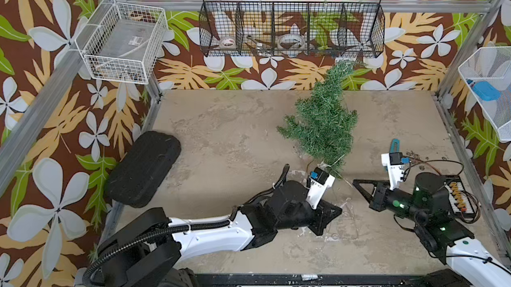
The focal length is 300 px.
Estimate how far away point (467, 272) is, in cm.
55.0
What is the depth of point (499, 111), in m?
0.942
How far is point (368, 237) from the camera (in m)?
0.870
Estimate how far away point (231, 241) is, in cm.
55.5
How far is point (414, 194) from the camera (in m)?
0.658
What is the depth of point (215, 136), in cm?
110.4
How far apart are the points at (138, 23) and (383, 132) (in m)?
0.921
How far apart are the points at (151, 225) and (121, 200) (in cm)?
52.6
